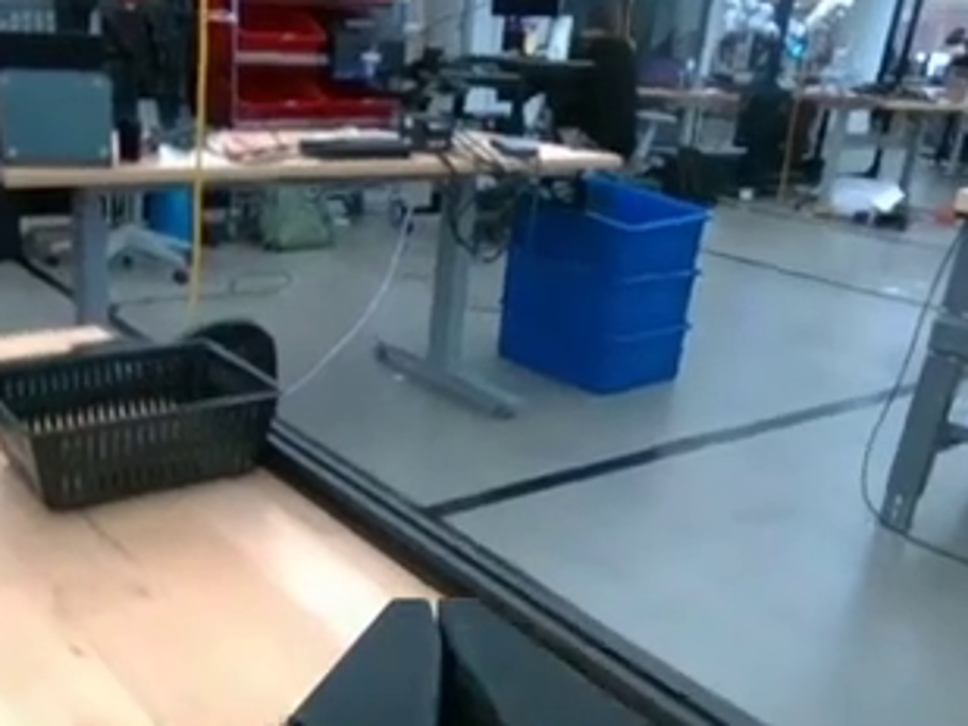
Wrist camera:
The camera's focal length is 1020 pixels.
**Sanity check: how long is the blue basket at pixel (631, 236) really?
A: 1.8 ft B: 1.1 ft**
A

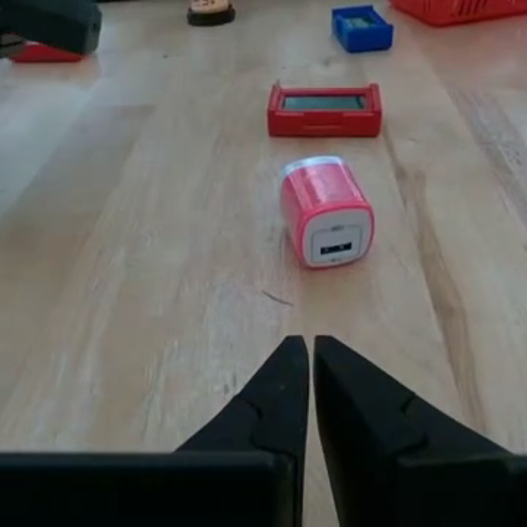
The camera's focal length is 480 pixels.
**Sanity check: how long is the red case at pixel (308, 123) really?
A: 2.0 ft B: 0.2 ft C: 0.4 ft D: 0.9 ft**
B

